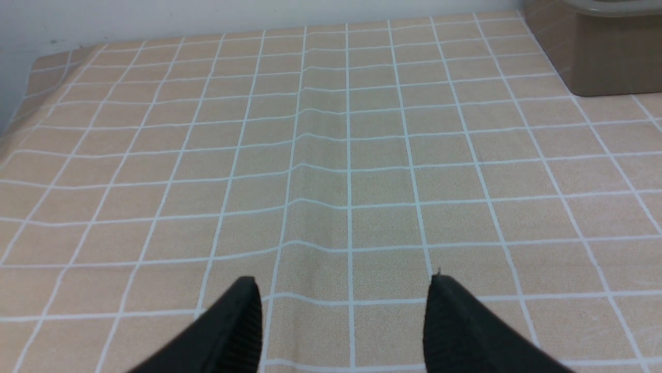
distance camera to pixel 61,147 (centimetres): 40.8
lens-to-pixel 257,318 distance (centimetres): 11.0
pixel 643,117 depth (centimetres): 37.4
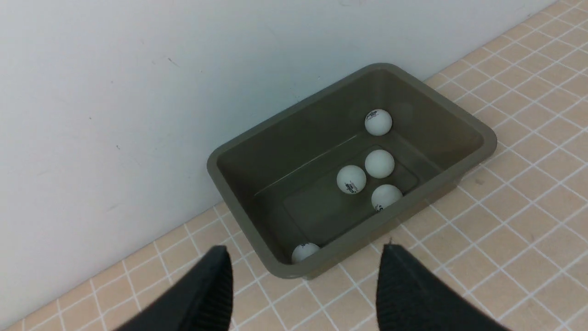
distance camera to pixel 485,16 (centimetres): 68.2
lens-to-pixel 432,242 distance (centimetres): 50.6
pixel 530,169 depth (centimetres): 54.4
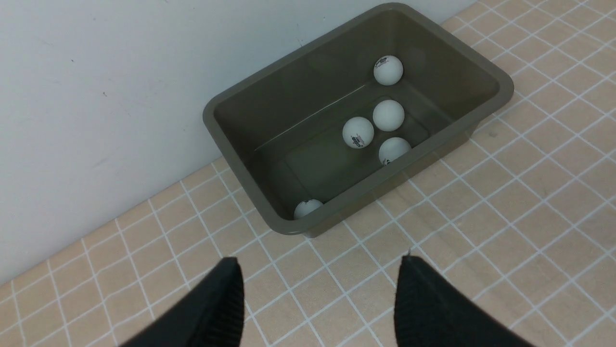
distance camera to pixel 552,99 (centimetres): 55.6
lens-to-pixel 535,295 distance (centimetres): 43.0
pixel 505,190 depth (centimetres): 49.8
